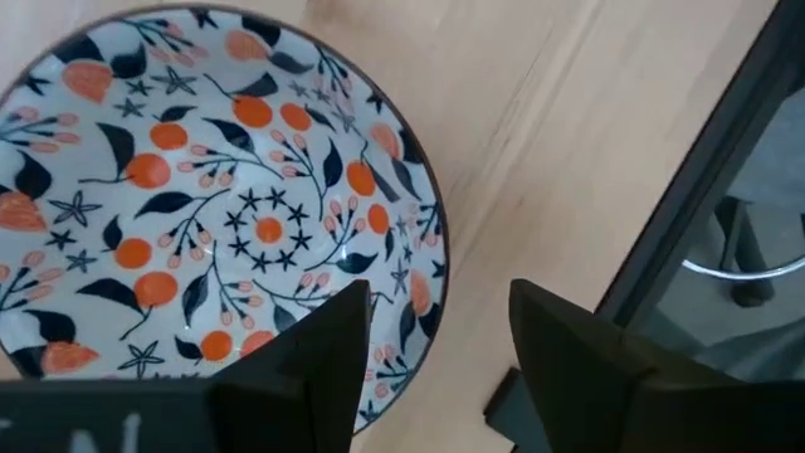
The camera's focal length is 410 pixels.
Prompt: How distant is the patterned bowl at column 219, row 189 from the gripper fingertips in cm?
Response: 8.8 cm

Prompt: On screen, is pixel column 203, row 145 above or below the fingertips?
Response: above

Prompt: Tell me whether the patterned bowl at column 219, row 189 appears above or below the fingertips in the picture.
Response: above

